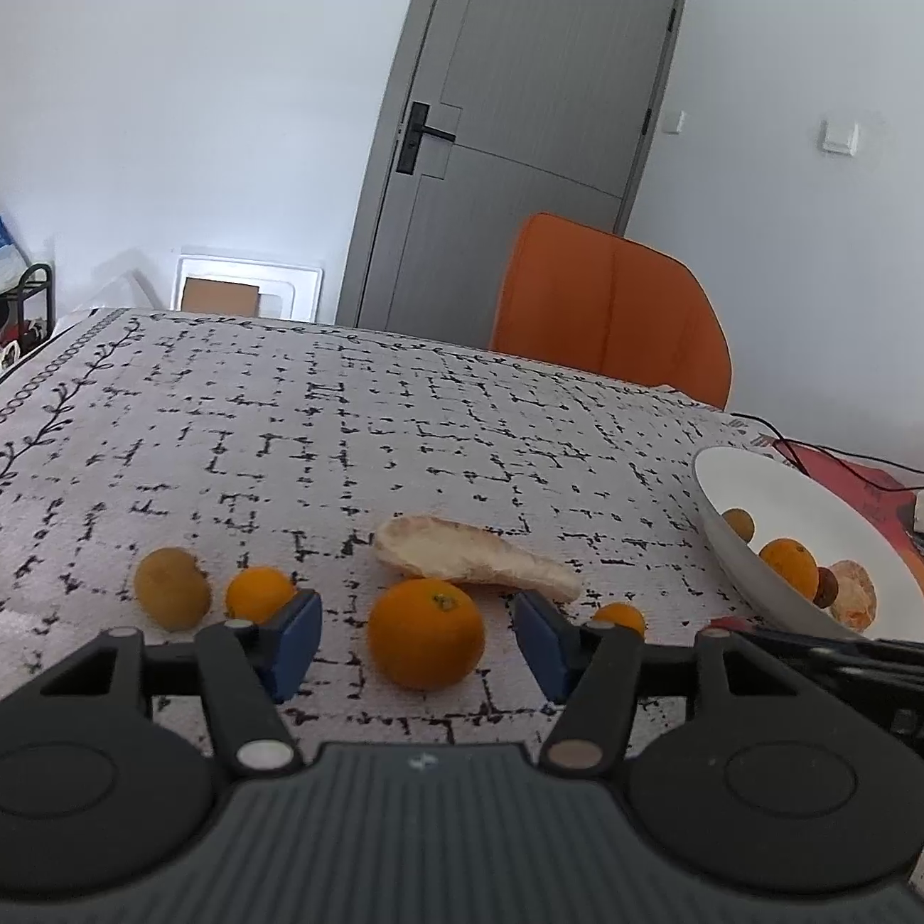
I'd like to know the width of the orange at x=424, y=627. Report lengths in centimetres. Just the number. 3.7
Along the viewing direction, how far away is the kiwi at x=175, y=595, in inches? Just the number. 6.1
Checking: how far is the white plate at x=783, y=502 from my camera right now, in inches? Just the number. 13.0
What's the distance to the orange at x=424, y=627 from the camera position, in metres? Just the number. 0.158
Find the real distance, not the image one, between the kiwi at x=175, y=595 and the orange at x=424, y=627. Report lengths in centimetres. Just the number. 8.1
